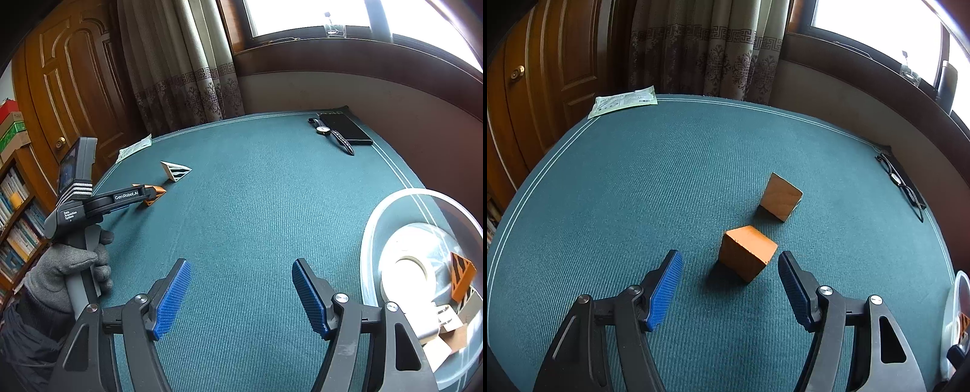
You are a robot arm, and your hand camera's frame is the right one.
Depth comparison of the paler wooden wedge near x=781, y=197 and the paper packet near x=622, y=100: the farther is the paper packet.
